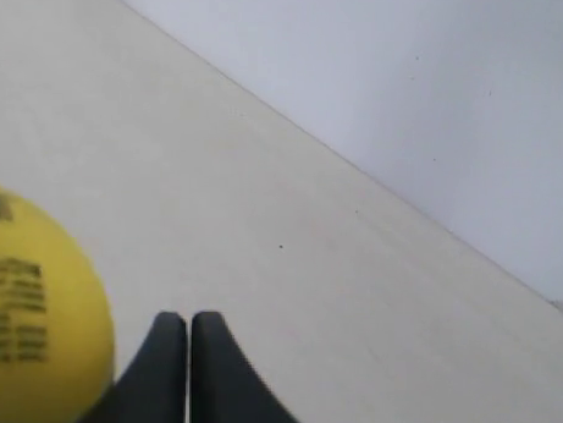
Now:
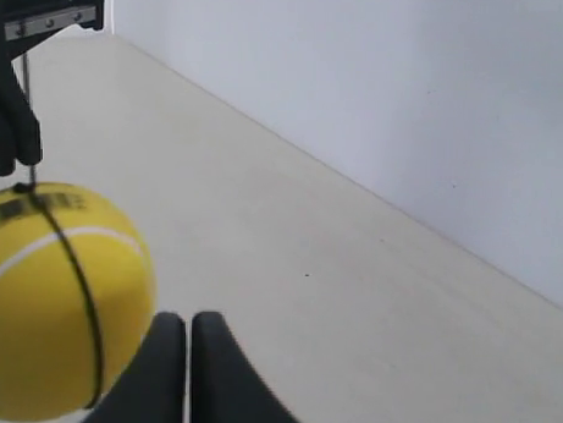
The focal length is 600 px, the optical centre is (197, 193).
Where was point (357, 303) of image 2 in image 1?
[335, 284]
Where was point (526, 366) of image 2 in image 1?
[507, 356]
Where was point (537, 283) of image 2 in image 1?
[515, 267]
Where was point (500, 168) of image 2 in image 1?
[490, 146]
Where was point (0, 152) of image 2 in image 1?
moved
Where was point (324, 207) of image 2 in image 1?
[298, 175]
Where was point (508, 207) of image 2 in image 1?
[494, 188]
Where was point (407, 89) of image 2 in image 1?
[397, 55]
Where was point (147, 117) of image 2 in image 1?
[107, 64]
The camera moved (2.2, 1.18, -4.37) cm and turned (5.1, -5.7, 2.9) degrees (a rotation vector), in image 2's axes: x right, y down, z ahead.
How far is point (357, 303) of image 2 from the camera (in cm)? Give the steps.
In image 1: (335, 284)
Lens distortion: small
Corrected for the turn = (335, 284) rotated by (-5.1, 5.7, -2.9) degrees = (409, 334)
Parallax in x = 409 − 357 = 52 px
Pixels from centre = 409 − 197 = 212 px
Depth = (focal length × move right − pixels from centre × move ahead) / parallax = (600 × 2.2 − 212 × (-4.37)) / 52 = (1320 − (-926.44)) / 52 = 2246.44 / 52 = 43.2 cm
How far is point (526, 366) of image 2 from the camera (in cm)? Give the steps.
In image 1: (507, 356)
Lens distortion: small
Corrected for the turn = (507, 356) rotated by (-5.1, 5.7, -2.9) degrees = (608, 408)
Parallax in x = 608 − 526 = 82 px
Pixels from centre = 608 − 197 = 411 px
Depth = (focal length × move right − pixels from centre × move ahead) / parallax = (600 × 2.2 − 411 × (-4.37)) / 82 = (1320 − (-1796.07)) / 82 = 3116.07 / 82 = 38.0 cm
